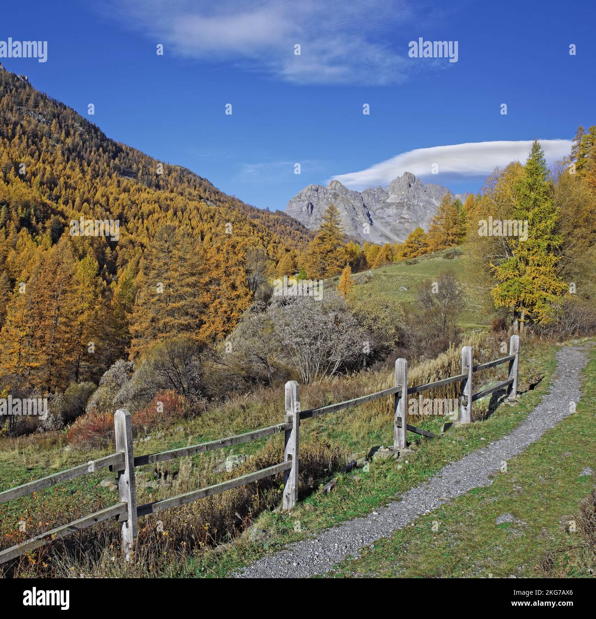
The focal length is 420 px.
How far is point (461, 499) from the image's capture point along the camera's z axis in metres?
5.78

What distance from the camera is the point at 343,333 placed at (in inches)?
762

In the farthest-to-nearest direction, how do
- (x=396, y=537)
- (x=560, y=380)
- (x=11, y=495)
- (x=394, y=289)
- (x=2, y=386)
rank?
1. (x=394, y=289)
2. (x=2, y=386)
3. (x=560, y=380)
4. (x=396, y=537)
5. (x=11, y=495)

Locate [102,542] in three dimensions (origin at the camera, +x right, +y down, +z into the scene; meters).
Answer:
(-2.27, 2.71, 4.86)

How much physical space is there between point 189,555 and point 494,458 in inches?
213

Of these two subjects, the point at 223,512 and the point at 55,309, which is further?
the point at 55,309

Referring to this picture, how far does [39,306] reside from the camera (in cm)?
3384

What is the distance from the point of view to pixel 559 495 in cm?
562

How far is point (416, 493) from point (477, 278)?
24.8m

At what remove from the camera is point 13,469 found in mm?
11773

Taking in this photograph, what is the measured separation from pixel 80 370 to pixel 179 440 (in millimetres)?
31910

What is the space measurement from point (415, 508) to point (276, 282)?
2896 centimetres

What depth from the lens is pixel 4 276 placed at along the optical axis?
51906 mm

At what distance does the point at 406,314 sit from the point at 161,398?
18.4 metres

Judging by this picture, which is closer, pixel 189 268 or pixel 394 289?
pixel 189 268

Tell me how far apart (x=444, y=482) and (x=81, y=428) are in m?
12.8

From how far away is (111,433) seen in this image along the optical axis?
1370 centimetres

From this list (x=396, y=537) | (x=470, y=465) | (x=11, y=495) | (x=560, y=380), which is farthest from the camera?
(x=560, y=380)

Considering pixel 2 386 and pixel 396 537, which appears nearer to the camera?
pixel 396 537

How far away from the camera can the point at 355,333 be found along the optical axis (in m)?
19.6

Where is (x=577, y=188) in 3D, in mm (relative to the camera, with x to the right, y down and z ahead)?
(17242, -7440, 25859)

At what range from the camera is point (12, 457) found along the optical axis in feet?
43.2

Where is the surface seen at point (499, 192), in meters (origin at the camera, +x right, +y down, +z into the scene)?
(13.11, -7.64, 27.27)
